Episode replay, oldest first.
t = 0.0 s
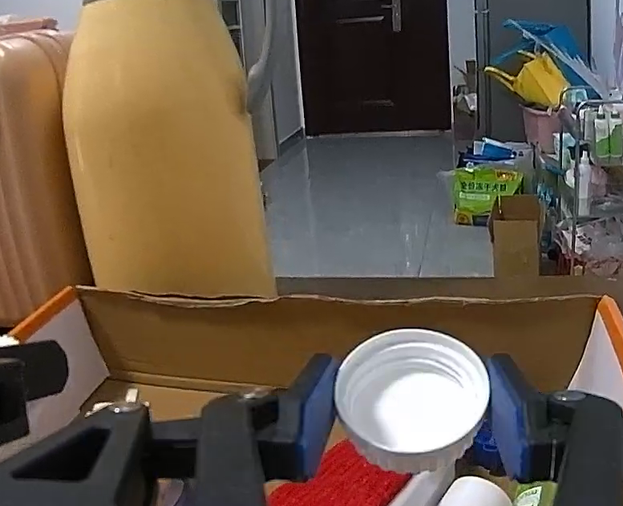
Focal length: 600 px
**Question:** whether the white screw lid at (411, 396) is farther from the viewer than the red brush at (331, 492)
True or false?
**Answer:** false

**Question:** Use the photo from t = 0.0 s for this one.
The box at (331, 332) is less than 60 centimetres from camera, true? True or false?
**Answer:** true

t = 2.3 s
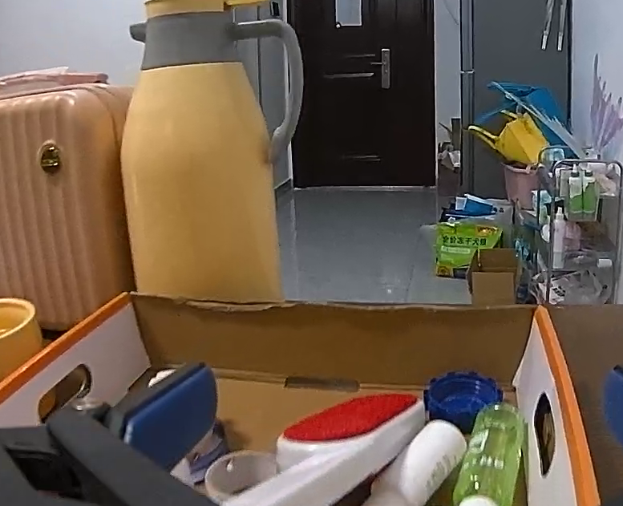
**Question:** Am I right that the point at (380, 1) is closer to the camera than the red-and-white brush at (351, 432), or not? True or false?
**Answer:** false

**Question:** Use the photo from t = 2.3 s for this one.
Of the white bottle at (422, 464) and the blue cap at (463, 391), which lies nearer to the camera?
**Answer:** the white bottle

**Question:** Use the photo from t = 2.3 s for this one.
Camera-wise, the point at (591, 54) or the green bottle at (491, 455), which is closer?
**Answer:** the green bottle at (491, 455)

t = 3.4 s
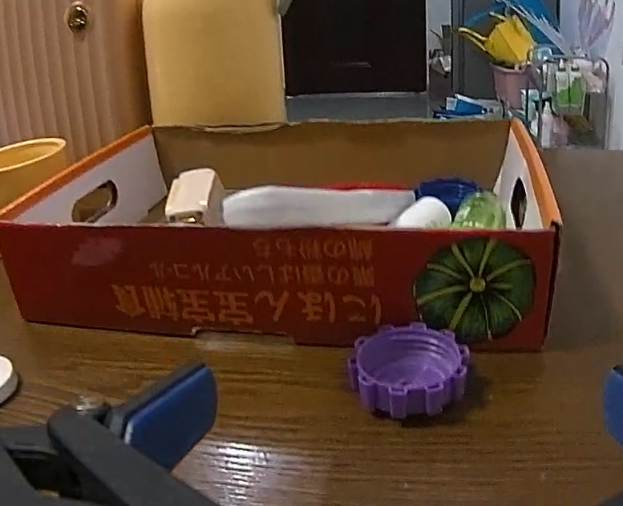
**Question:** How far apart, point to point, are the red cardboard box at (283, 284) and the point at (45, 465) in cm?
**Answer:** 21.9 centimetres

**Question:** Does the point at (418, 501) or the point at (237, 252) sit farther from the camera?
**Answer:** the point at (237, 252)

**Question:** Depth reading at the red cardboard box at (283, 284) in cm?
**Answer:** 29.9 centimetres

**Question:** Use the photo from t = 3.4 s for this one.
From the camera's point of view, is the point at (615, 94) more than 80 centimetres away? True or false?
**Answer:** true

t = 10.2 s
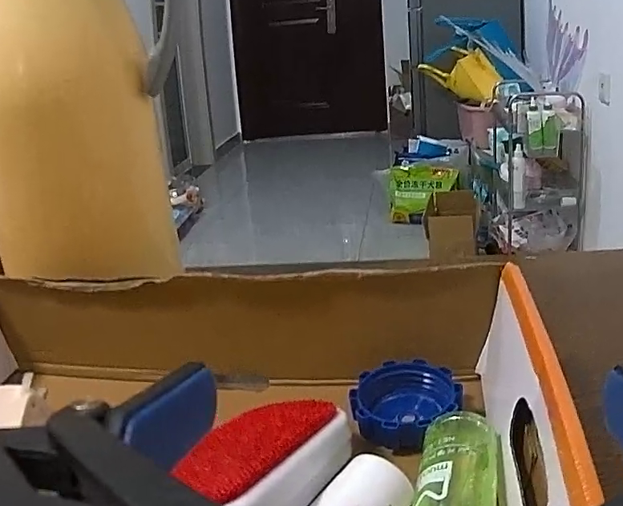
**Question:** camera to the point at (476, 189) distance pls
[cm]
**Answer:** 237.0 centimetres

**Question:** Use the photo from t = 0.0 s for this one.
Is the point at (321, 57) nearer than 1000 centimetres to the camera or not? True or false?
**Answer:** true

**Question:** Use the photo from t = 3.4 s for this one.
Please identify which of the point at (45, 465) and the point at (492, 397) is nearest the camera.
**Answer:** the point at (45, 465)

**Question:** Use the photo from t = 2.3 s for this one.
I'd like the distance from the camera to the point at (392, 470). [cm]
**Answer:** 30.1 centimetres

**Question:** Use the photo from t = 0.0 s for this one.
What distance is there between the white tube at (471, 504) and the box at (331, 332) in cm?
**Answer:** 14.3 centimetres

